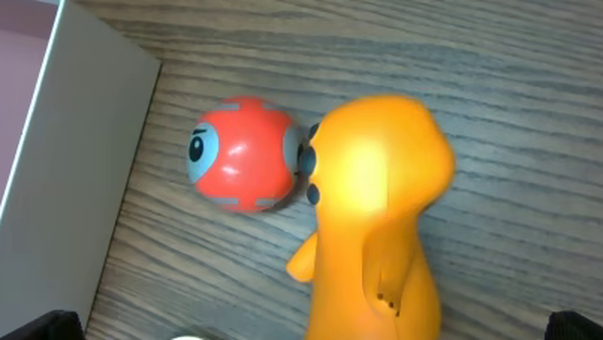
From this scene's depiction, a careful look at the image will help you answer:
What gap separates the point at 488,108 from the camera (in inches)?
10.27

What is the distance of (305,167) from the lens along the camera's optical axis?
0.224 m

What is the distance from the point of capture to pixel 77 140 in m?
0.242

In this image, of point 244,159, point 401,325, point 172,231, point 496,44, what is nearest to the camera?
point 401,325

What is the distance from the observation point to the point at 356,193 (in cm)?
20.7

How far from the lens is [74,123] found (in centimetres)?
23.6

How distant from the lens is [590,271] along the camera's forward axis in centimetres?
24.3

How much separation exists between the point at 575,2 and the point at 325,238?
188mm

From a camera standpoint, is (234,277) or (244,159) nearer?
(244,159)

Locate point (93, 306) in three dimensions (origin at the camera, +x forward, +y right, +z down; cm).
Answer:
(29.0, -12.3, 8.1)

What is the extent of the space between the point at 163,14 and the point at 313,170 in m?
0.157

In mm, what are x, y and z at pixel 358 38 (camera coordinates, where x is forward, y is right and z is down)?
(278, 33, -76)

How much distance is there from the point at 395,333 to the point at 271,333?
93mm

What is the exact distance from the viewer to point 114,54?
253 millimetres

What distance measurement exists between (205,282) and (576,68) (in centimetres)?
23.5

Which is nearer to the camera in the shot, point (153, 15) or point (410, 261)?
point (410, 261)

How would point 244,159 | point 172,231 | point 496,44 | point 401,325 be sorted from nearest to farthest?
1. point 401,325
2. point 244,159
3. point 496,44
4. point 172,231

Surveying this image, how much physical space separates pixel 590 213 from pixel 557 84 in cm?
6.9

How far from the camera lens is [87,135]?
249mm

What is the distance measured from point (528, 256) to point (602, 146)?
0.226 ft

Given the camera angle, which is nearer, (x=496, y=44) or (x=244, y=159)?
(x=244, y=159)

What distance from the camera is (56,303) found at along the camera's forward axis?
25.5 cm

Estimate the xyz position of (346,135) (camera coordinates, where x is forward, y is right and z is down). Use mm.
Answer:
(213, 20, -15)
